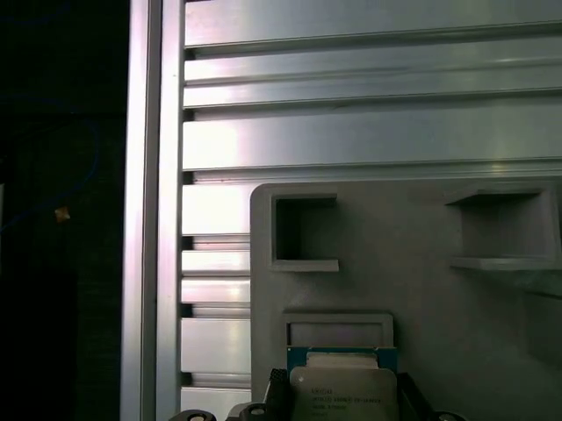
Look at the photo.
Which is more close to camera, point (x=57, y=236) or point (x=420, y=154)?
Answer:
point (x=420, y=154)
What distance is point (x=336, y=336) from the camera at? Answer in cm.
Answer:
19.2
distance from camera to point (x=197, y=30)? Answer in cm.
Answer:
21.4
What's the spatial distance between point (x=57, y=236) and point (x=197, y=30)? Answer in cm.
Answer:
116.9
